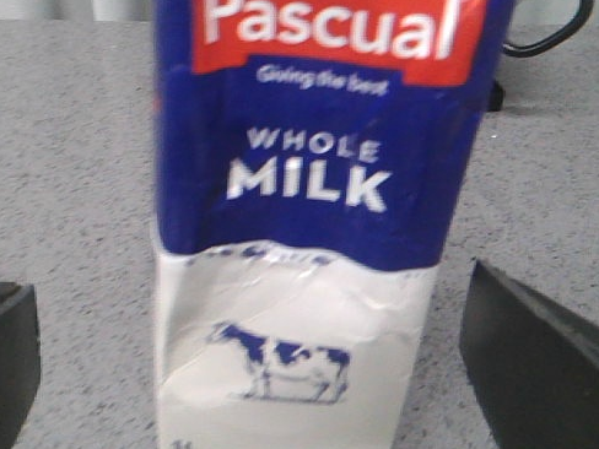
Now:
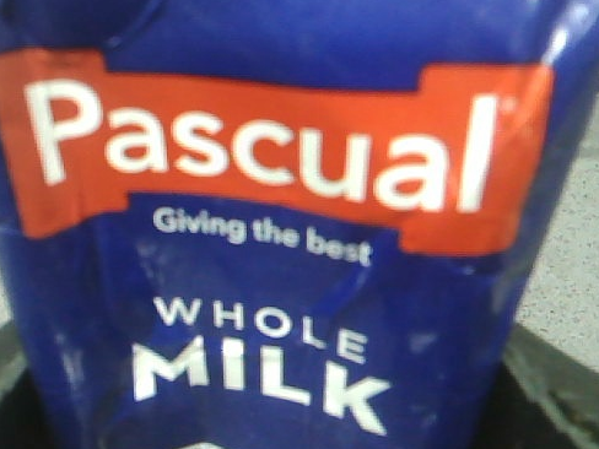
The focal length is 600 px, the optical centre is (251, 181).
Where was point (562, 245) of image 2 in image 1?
[506, 181]
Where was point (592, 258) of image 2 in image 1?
[530, 190]
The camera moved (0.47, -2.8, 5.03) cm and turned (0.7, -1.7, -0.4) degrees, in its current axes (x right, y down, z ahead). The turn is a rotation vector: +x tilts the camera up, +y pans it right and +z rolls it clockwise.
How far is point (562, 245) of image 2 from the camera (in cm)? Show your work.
Same point in image 1: (506, 181)
Lens distortion: small
With the camera's turn undone = (506, 181) rotated by (-0.7, 1.7, 0.4) degrees = (527, 190)
Parallax in y = 190 − 245 = -55 px
Pixels from centre = 190 − 181 = 9 px
Depth = (focal length × move down − pixels from centre × move ahead) ÷ parallax = (600 × (-2.8) − 9 × 5.03) ÷ (-55) = (-1680 − 45.27) ÷ (-55) = -1725.27 ÷ (-55) = 31.4 cm
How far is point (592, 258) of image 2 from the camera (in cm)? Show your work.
Same point in image 1: (530, 190)
Lens distortion: small
With the camera's turn undone = (530, 190) rotated by (-0.7, 1.7, 0.4) degrees = (552, 200)
Parallax in y = 200 − 258 = -58 px
Pixels from centre = 200 − 181 = 19 px
Depth = (focal length × move down − pixels from centre × move ahead) ÷ parallax = (600 × (-2.8) − 19 × 5.03) ÷ (-58) = (-1680 − 95.57) ÷ (-58) = -1775.57 ÷ (-58) = 30.6 cm
